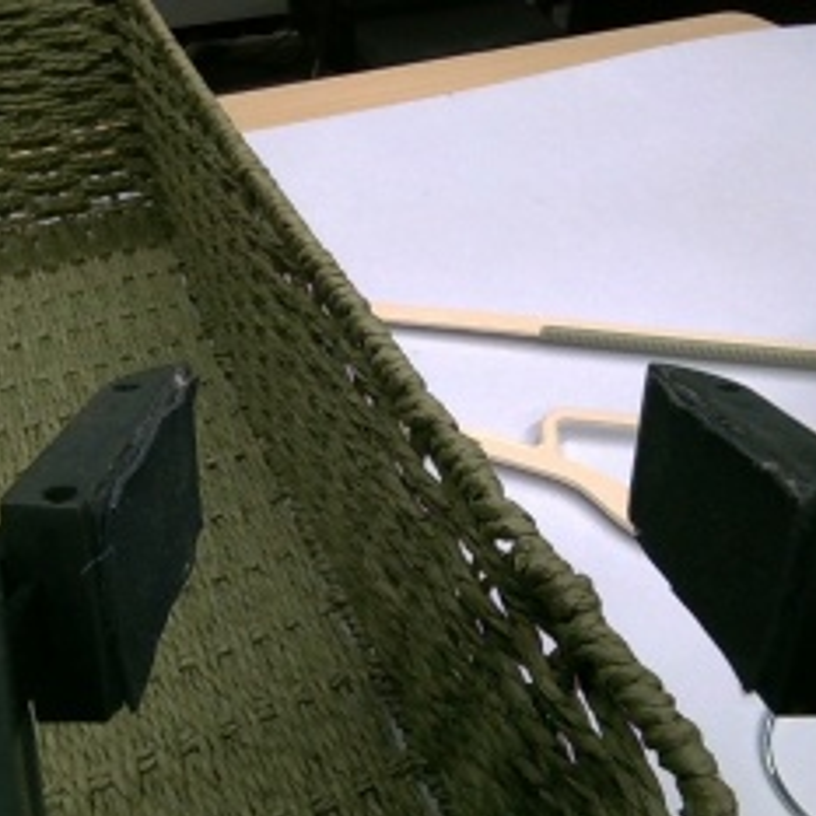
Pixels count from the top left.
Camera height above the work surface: 9.0 inches
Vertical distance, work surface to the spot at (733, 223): 0.0 inches
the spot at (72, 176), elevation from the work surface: 1.3 inches
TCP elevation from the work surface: 5.5 inches
